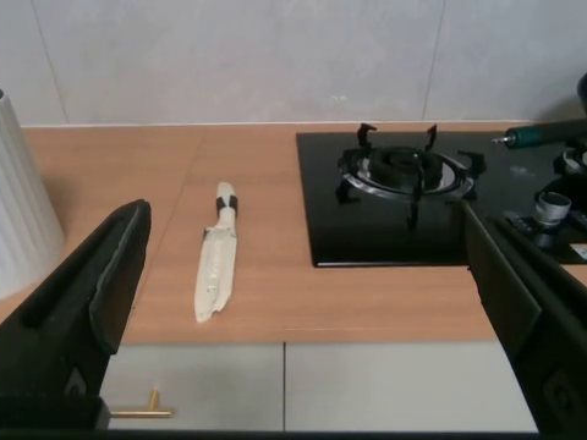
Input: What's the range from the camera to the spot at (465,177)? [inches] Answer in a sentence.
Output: Measured from the camera, the spot at (465,177) is 24.9 inches away.
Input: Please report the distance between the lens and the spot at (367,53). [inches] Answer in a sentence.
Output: The camera is separated from the spot at (367,53) by 31.1 inches.
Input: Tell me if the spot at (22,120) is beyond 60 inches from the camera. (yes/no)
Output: No
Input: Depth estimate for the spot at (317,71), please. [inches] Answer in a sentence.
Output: The spot at (317,71) sits 31.6 inches from the camera.
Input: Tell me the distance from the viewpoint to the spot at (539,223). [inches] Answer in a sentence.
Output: Along the camera's viewing axis, the spot at (539,223) is 21.5 inches out.
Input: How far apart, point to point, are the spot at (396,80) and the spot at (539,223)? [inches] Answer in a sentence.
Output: The direct distance between the spot at (396,80) and the spot at (539,223) works out to 16.5 inches.
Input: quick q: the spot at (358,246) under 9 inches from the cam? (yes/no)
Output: No
